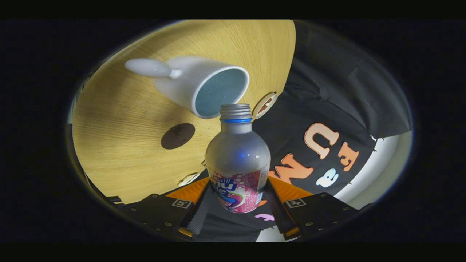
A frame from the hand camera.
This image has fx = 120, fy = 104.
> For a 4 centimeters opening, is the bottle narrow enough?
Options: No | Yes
No
